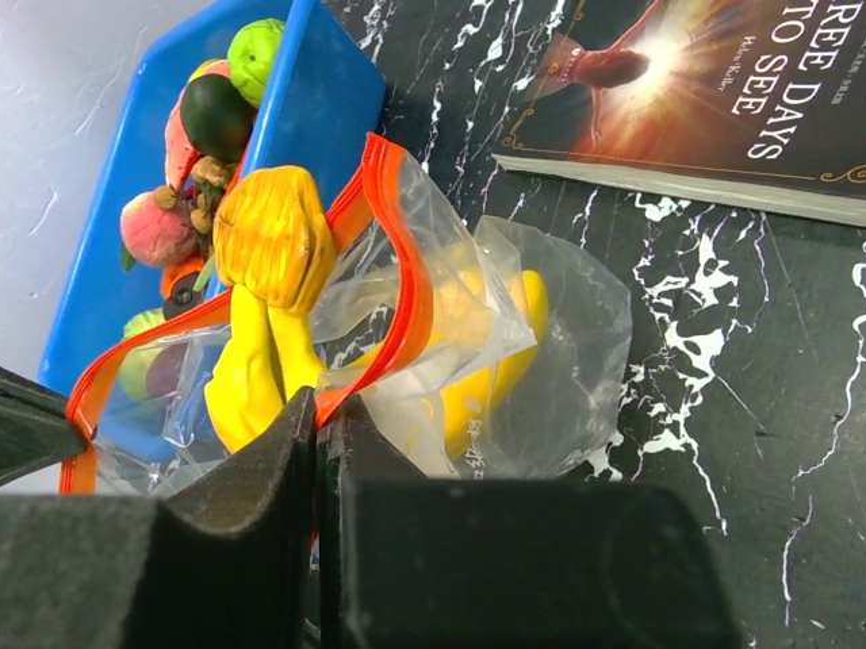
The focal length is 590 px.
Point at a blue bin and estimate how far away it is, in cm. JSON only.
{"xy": [318, 114], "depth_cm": 44.5}
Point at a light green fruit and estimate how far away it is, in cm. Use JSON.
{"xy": [255, 43], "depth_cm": 42.5}
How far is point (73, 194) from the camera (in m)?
0.688
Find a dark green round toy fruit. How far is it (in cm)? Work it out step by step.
Pixel: (215, 111)
Edges: (201, 151), (230, 83)
Size in the image = sqrt((230 - 201)**2 + (151 - 83)**2) = 74 px
True size ~ 6.0 cm
Depth = focal length * true size / size in the image = 590 * 6.0 / 74 = 47.8 cm
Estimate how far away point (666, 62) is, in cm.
33.0
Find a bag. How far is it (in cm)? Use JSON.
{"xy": [455, 307], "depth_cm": 16.2}
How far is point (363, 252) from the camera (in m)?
0.183
